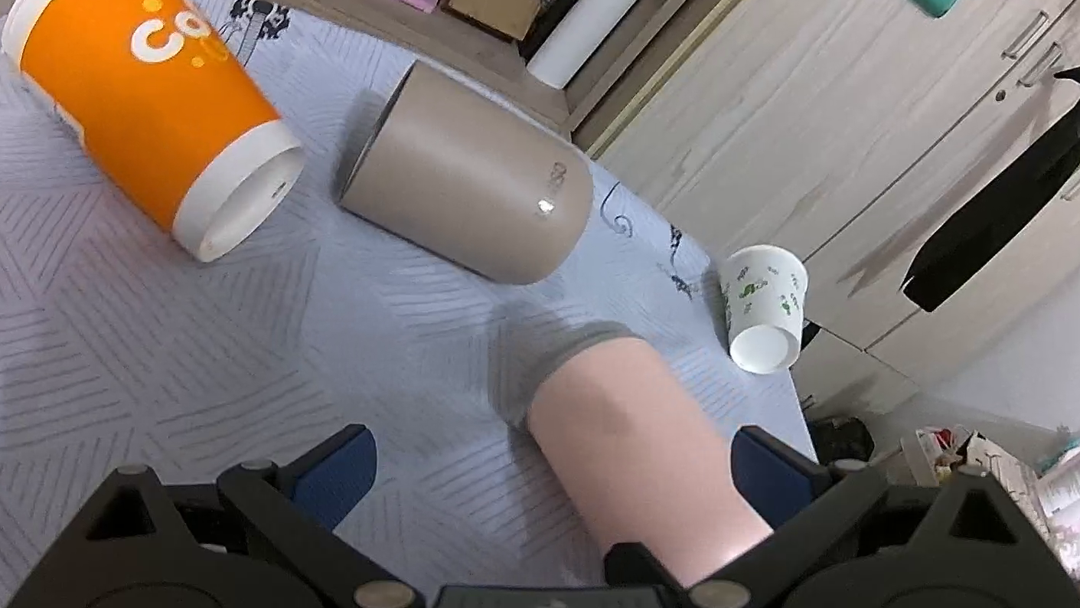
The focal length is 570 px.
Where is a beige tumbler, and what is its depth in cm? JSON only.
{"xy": [449, 171], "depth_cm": 22.6}
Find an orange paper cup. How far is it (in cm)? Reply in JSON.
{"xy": [105, 30], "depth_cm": 13.8}
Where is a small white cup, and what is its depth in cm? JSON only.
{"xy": [764, 282], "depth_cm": 39.4}
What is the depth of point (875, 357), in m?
1.066
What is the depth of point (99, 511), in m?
0.065
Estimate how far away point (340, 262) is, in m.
0.231
